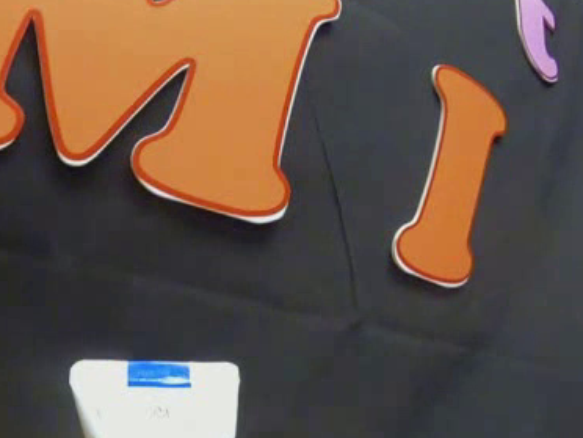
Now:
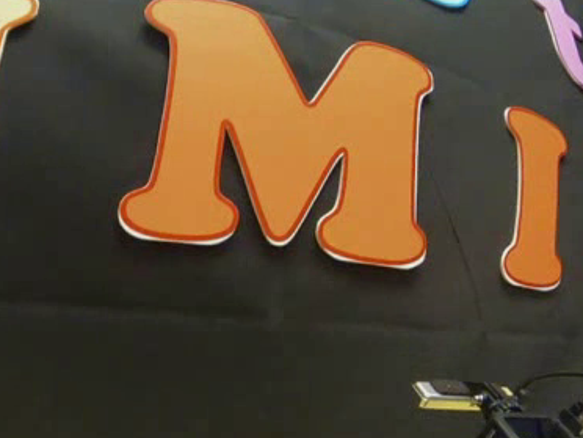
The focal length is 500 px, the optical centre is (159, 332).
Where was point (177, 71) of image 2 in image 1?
out of view
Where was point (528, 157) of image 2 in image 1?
[454, 127]
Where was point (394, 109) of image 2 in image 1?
[276, 28]
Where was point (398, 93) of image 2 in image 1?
[287, 12]
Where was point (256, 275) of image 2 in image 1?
[46, 203]
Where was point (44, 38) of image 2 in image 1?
out of view
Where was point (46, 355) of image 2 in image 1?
out of view
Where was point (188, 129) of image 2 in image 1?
out of view
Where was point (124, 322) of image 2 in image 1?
out of view
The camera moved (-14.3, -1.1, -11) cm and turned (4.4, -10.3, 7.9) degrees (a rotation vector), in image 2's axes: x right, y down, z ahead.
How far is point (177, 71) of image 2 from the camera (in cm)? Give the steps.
In image 1: out of view, so can't triangulate
Estimated depth ≈ 44.7 cm
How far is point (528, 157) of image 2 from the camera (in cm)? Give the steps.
In image 1: (454, 127)
Lens distortion: too large to triangulate
Estimated depth ≈ 57.2 cm
